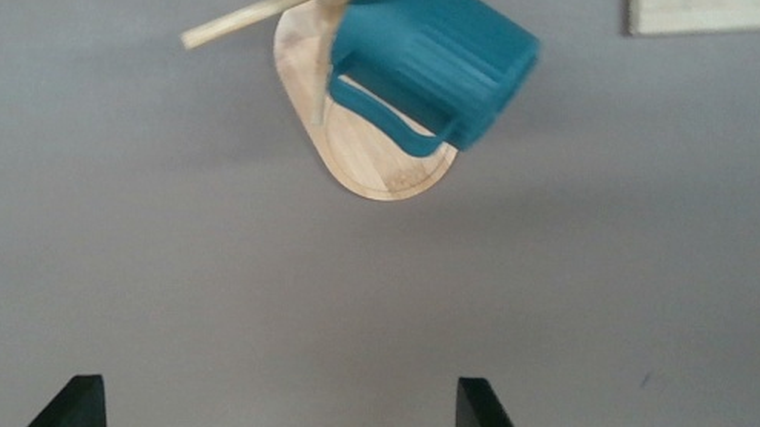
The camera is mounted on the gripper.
(1) Left of the end effector or right of it, where's the rack at (375,160)?
Solution: Right
(2) In this image, how far are the gripper's fingertips from the cup at (438,45)?
Solution: 21.8 cm
(3) Give the vertical distance between the gripper's pointing direction and the rack at (375,160) in the hand-mounted camera view.
Solution: Up: 5.2 cm
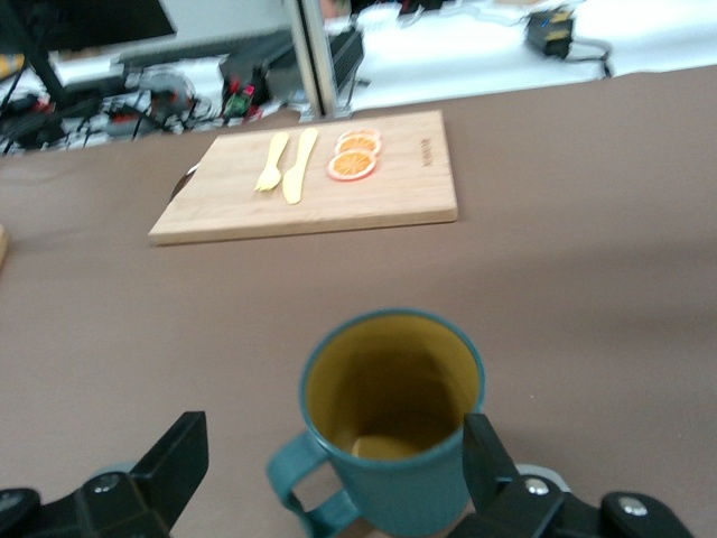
(4) Left of the end effector or right of it, where's the cup at (392,415)?
Solution: Right
